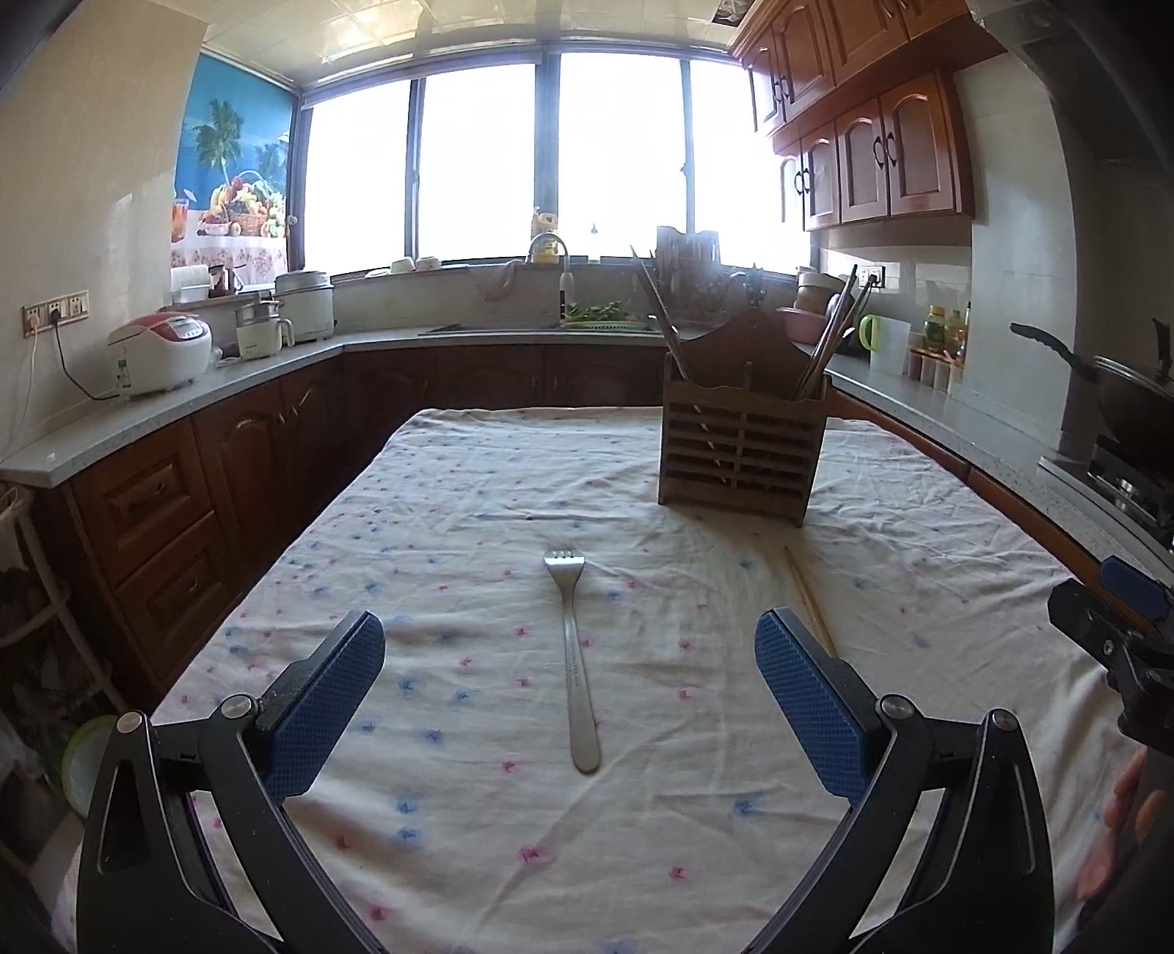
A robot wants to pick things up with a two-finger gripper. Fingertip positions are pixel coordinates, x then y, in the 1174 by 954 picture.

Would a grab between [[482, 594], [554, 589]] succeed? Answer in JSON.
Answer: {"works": false, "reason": "finger_hits_object"}

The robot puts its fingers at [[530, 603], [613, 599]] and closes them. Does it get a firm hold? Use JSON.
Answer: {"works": false, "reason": "slips"}

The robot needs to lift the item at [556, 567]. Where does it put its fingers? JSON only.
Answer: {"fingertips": [[531, 586], [602, 571]]}

